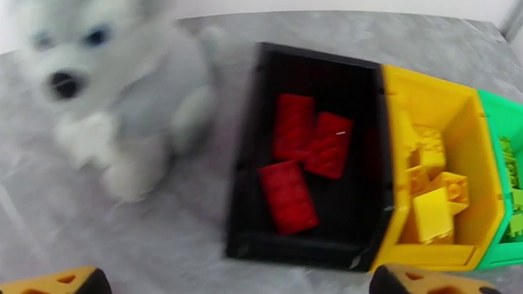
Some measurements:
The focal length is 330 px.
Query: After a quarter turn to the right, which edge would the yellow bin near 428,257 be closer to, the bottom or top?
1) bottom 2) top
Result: 1) bottom
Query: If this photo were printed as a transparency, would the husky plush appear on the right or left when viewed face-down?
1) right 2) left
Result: 1) right
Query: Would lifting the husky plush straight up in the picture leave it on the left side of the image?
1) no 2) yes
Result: 2) yes
